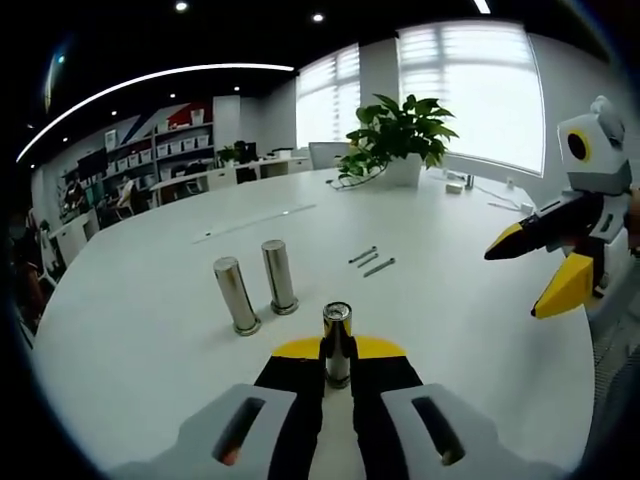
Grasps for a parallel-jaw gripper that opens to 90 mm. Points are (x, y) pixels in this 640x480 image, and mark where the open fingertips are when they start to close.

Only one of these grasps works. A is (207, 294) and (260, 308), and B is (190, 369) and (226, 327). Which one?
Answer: A

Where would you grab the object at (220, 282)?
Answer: [[211, 304], [260, 289]]

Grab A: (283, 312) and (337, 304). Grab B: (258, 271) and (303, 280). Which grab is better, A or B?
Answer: B

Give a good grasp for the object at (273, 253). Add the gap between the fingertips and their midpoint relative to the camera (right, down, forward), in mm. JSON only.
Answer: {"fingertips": [[264, 271], [294, 282]], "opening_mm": 35, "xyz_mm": [-46, 28, 173]}

